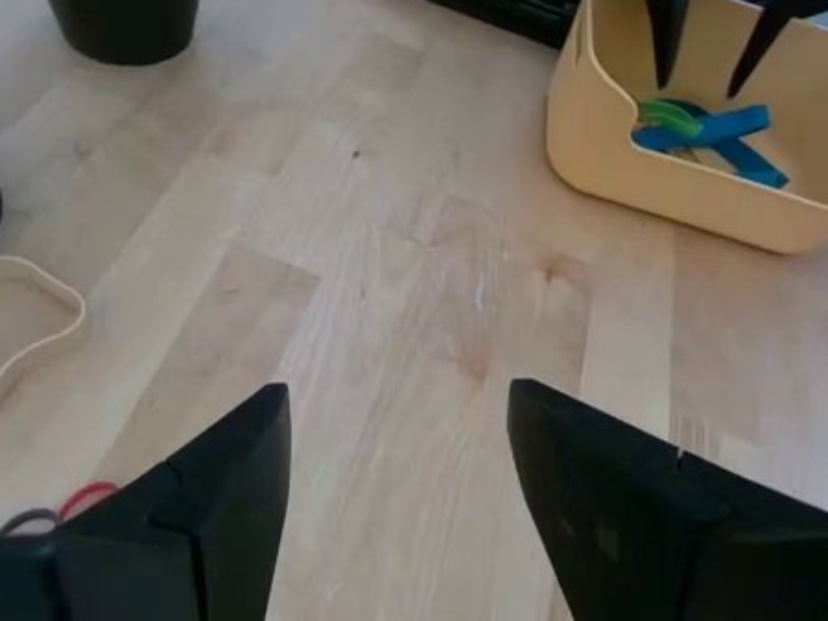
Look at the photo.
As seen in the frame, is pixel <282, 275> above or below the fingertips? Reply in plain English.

In the frame, pixel <282, 275> is above the fingertips.

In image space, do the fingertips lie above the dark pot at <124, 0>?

No.

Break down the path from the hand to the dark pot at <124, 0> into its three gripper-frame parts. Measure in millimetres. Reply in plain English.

Roughly 128 millimeters to the left, 96 millimeters up and 260 millimeters forward.

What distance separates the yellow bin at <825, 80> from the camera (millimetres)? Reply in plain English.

Estimated at 390 millimeters.

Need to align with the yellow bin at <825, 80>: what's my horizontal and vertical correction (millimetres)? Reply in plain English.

Shift it 308 millimeters to the right and 56 millimeters up.

